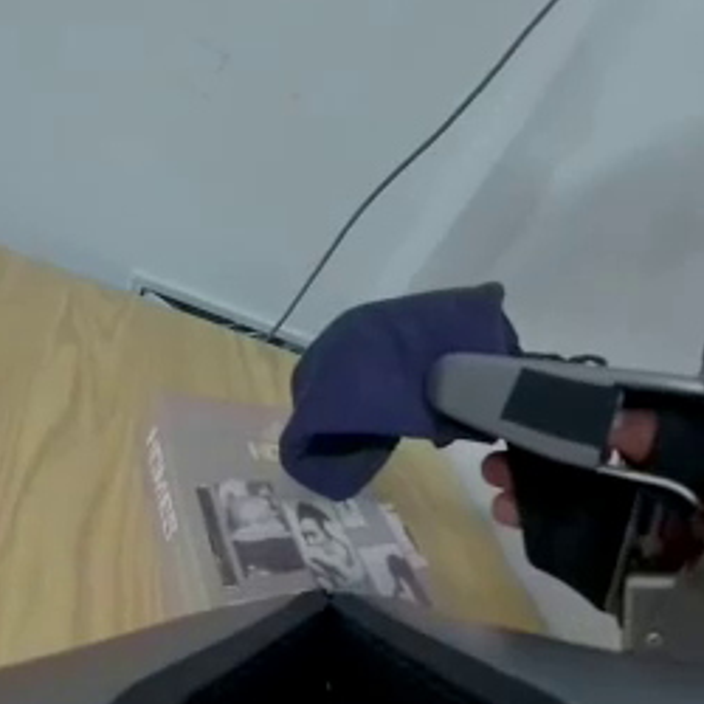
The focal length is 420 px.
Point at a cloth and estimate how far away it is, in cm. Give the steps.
Position in the image: (381, 395)
Edges: (364, 306), (416, 437)
Size in pixels = sqrt((416 - 364)^2 + (437 - 306)^2) = 141 px
True size ≈ 6.1 cm
Distance from the camera = focal length * true size / size in pixels = 420 * 6.1 / 141 = 18.2 cm
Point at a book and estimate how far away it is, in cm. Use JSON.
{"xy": [266, 508], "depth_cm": 24.0}
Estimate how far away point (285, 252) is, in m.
0.57
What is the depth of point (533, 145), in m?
0.48
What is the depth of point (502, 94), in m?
0.47
